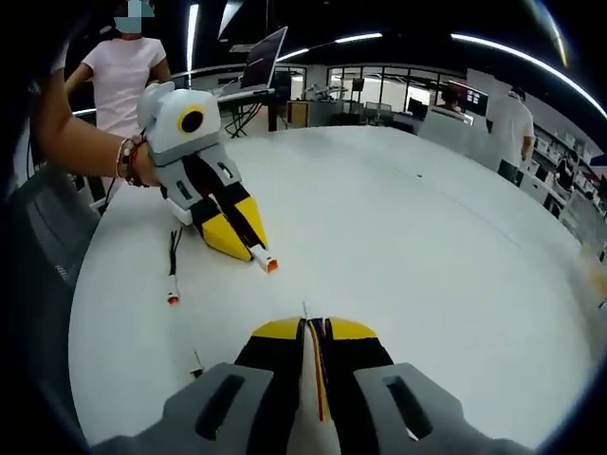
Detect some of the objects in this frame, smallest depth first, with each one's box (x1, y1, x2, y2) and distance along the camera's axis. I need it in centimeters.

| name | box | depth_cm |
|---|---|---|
| black monitor | [407, 98, 428, 118] | 347.4 |
| black monitor | [352, 78, 364, 92] | 364.2 |

